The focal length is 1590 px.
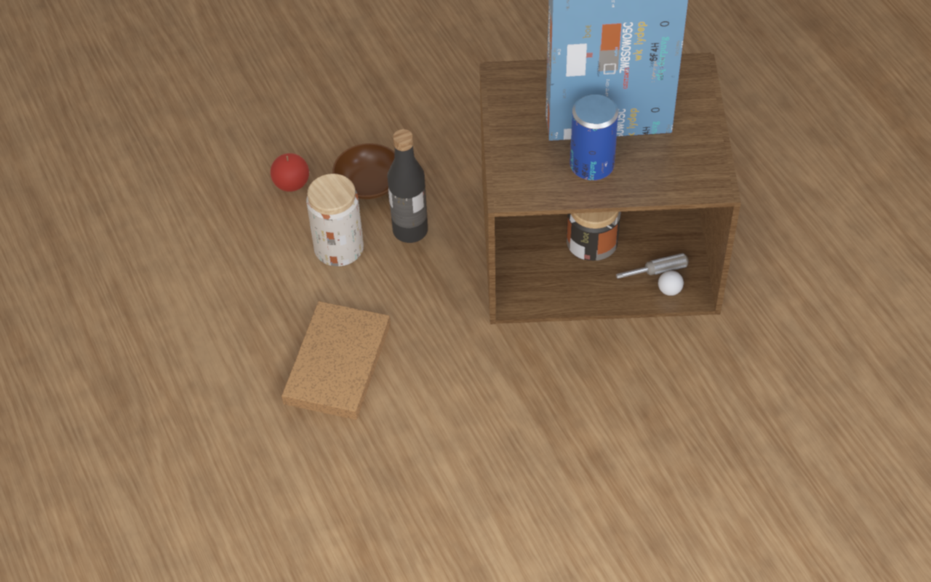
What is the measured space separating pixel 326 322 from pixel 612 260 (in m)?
0.479

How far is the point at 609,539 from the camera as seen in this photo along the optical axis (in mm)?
2317

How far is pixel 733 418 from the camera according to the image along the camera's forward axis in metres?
2.434

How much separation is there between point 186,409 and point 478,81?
2.712 feet

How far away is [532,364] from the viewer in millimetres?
2502

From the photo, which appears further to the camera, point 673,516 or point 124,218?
point 124,218

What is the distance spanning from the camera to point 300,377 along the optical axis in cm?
246.6

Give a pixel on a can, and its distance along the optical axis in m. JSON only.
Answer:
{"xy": [593, 137], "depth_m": 2.273}

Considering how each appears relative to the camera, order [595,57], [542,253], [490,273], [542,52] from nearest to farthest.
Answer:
[595,57] < [490,273] < [542,253] < [542,52]

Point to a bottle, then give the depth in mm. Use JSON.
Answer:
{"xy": [406, 191], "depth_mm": 2544}

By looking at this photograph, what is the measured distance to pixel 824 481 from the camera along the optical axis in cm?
236.5

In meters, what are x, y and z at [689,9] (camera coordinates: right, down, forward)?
(0.418, -0.523, 2.963)

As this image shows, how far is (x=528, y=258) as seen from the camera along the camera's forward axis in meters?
2.614

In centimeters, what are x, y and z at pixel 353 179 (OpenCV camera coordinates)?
(-19.3, -19.2, 273.1)

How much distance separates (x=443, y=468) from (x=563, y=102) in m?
0.574

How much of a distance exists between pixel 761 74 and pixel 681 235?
0.411m

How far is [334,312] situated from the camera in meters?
2.538

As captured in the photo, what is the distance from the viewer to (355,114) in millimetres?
2825

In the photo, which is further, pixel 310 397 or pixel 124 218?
pixel 124 218
